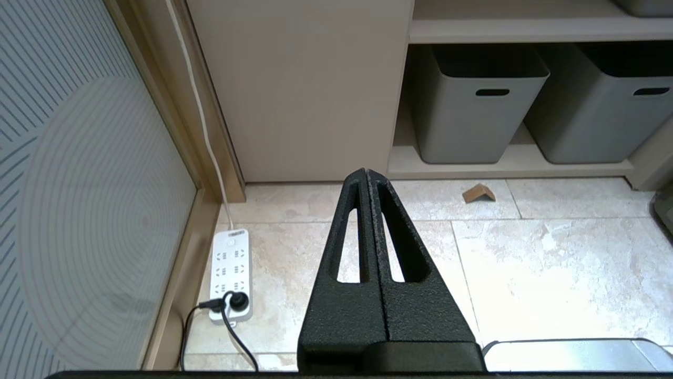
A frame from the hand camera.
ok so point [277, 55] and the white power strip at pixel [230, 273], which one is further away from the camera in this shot the white power strip at pixel [230, 273]
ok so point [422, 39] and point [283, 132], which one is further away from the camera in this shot point [283, 132]
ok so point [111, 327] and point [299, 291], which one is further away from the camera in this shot point [299, 291]
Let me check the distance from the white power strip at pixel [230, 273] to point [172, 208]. 19.8 centimetres
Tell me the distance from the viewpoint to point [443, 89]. 79.6 centimetres
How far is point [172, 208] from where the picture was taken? 71.8 centimetres
